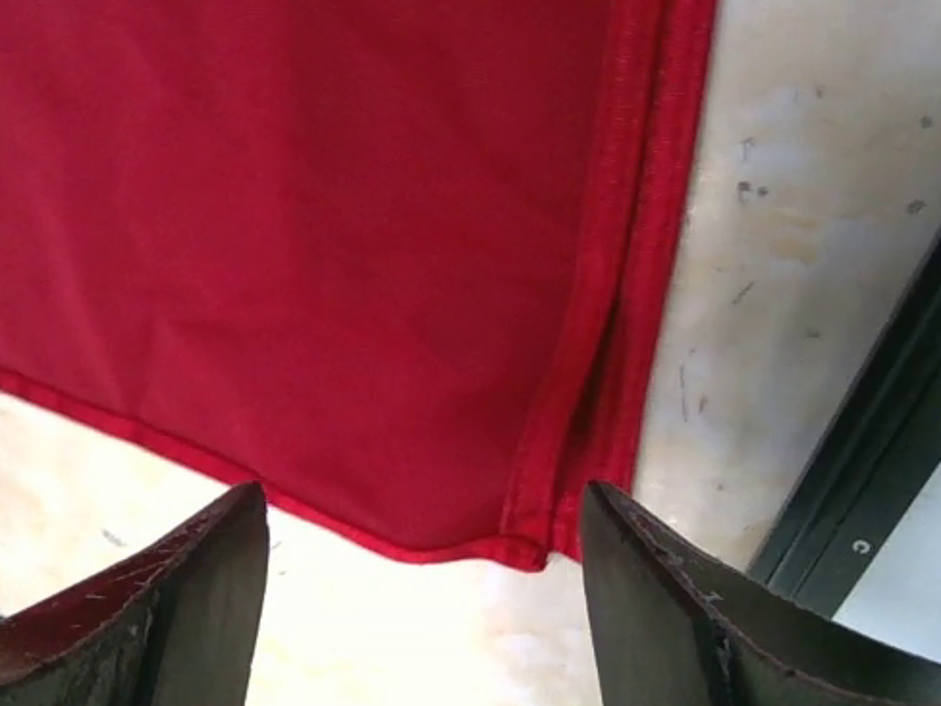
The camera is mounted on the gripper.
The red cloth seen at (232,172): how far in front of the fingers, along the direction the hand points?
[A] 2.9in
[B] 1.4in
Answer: A
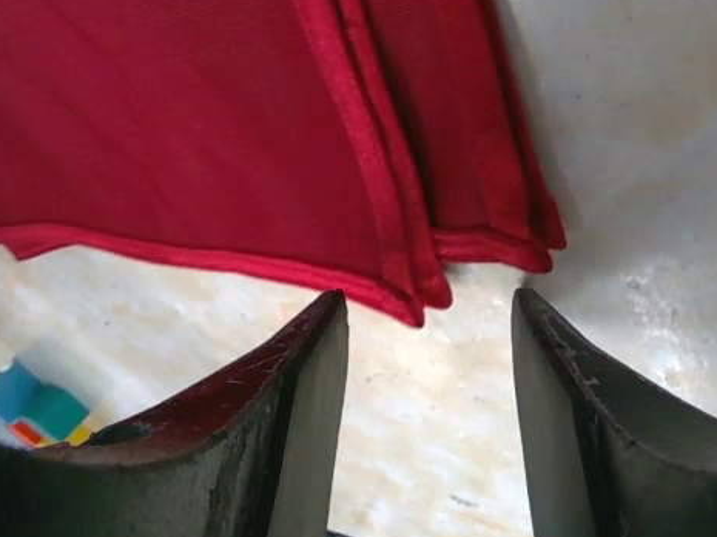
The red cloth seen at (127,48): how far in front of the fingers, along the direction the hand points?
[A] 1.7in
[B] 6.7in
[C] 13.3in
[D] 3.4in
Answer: A
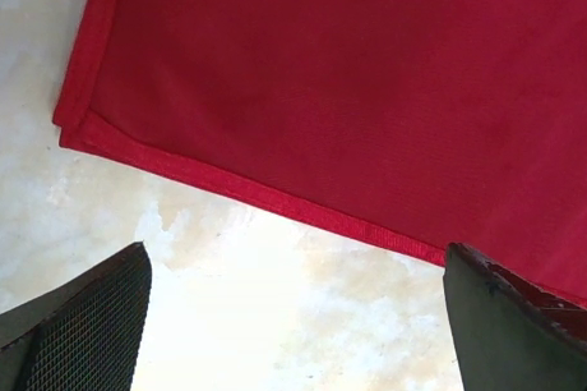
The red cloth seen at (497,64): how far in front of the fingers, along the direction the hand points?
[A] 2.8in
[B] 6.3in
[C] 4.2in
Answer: C
